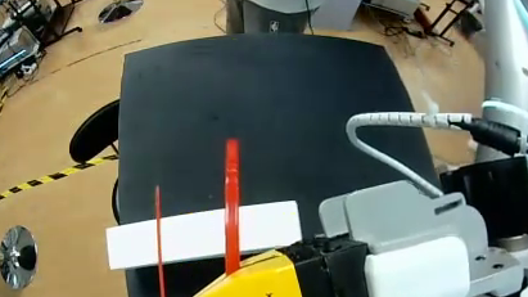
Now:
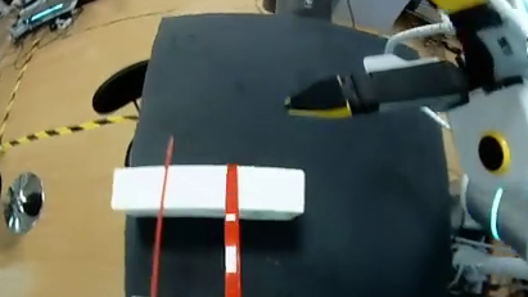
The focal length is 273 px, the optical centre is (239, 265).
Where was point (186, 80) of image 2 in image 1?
[160, 120]
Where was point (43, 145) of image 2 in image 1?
[27, 197]
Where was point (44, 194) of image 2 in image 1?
[37, 247]
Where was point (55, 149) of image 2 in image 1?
[41, 199]
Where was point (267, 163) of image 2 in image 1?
[259, 200]
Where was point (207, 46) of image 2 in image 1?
[175, 81]
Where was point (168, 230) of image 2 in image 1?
[170, 279]
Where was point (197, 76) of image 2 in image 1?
[170, 114]
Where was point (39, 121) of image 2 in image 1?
[19, 173]
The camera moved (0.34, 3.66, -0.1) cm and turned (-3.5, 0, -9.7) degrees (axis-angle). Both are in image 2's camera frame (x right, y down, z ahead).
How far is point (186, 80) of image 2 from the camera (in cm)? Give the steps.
In image 1: (160, 120)
Lens distortion: too large to triangulate
Depth by eye ≈ 45.9 cm
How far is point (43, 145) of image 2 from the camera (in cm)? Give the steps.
In image 1: (27, 197)
Lens distortion: too large to triangulate
Depth by eye ≈ 120.4 cm
